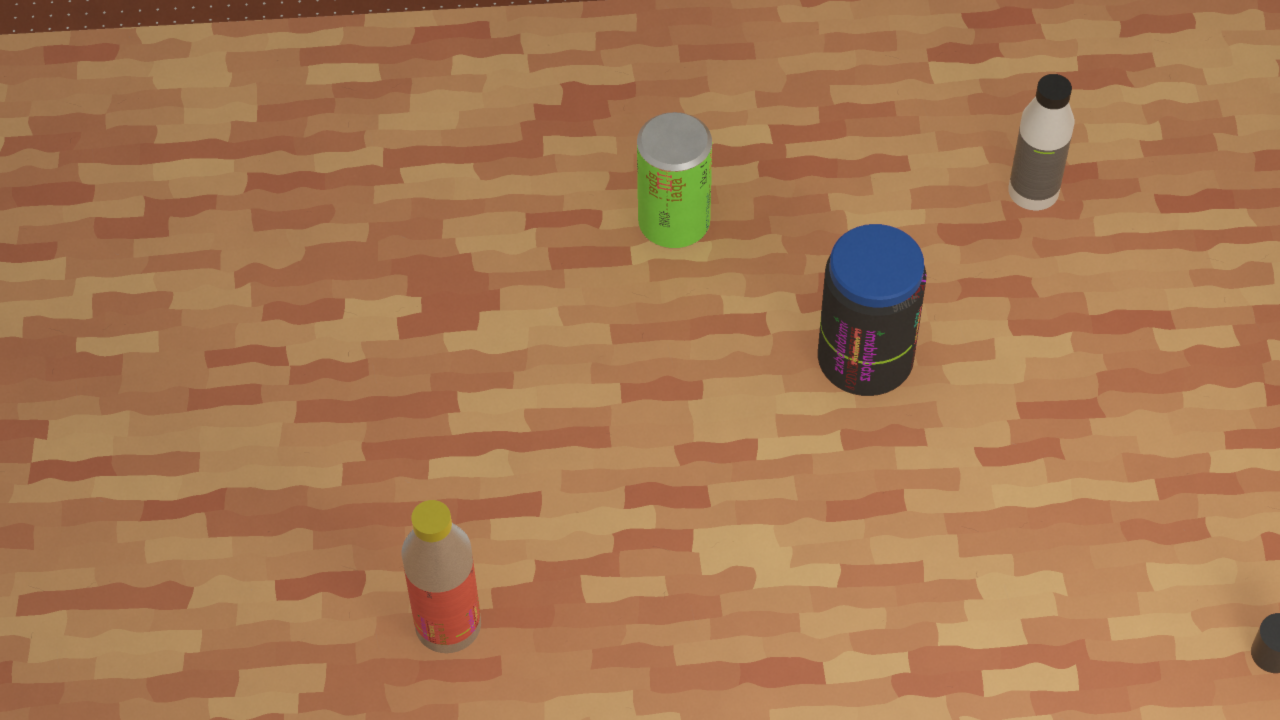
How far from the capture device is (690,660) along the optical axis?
1999 millimetres

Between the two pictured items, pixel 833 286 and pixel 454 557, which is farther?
pixel 833 286

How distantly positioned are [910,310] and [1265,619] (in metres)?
0.38

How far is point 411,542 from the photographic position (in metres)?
1.90

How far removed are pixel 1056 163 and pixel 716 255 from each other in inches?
12.44

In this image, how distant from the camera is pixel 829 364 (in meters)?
2.12

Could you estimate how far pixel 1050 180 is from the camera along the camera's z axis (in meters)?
2.22

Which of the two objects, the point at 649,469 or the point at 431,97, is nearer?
the point at 649,469

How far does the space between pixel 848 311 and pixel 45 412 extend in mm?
705

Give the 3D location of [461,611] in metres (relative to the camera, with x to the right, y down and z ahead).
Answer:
(-0.142, 0.201, 1.955)

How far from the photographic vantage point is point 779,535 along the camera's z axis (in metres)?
2.06

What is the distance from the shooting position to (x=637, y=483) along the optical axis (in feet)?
6.87

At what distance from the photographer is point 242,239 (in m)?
2.24

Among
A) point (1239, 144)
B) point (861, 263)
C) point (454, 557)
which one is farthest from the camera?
point (1239, 144)

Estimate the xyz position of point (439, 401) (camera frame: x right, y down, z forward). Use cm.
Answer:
(-17.5, 3.6, 214.1)

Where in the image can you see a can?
[674, 179]

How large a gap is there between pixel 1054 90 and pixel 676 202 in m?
0.34

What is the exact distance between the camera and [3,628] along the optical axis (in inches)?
79.57
